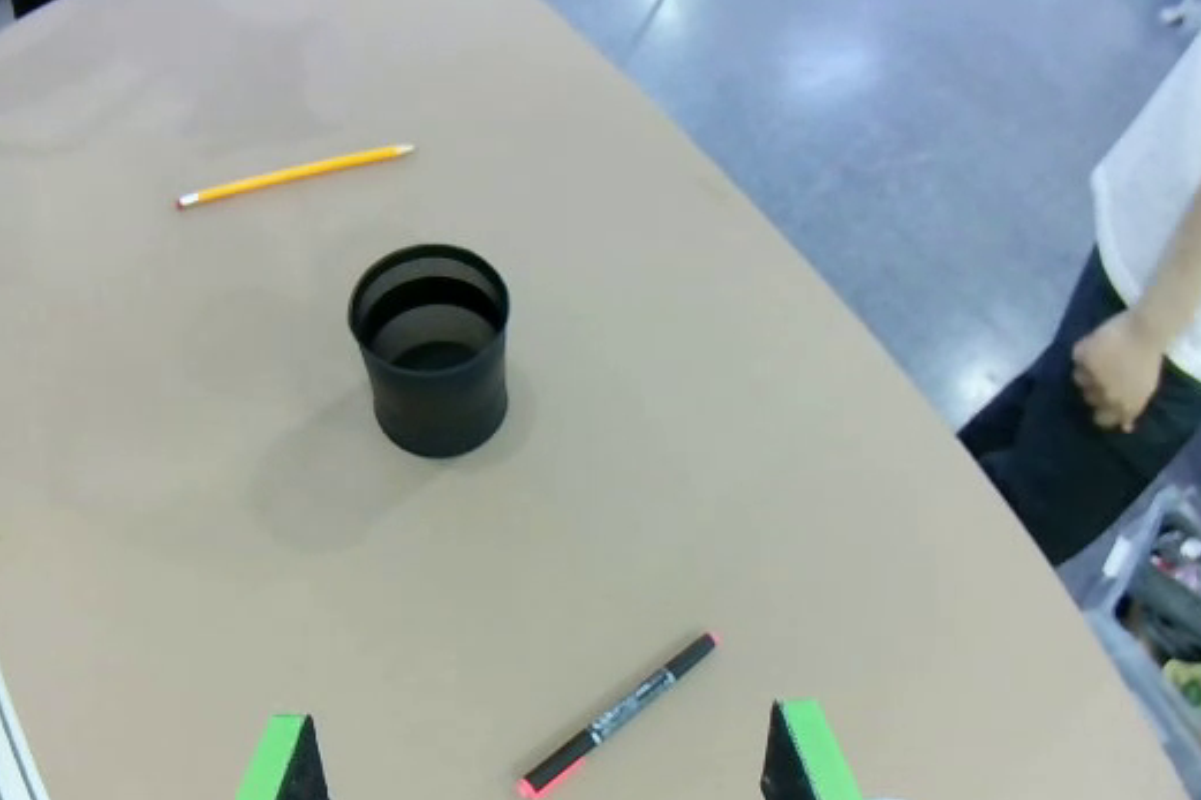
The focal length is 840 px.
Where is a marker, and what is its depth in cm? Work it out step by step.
Position in the image: (621, 713)
Endpoints: (521, 793), (713, 642)
Size in pixels = √((713 - 521)² + (793 - 642)²) = 244 px
Physical size ≈ 13.2 cm
Distance = focal length × physical size / size in pixels = 840 × 13.2 / 244 = 45.4 cm
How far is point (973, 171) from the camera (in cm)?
194.2
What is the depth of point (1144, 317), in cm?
61.1
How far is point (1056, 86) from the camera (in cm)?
217.4
